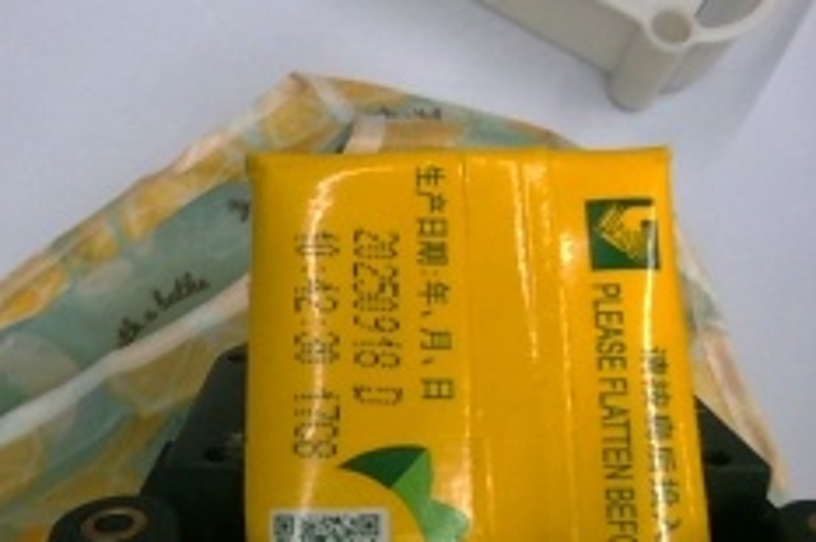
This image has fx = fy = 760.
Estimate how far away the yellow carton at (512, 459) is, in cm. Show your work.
Actual size ≈ 4.3 cm
Edge pixels: (250, 459), (698, 459)
Size in the image = 698 − 250 = 448 px
Distance from the camera = focal length × actual size / size in the image = 760 × 4.3 / 448 = 7.3 cm
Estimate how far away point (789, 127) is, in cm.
26.5
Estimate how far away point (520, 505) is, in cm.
7.0
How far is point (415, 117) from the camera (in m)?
0.210
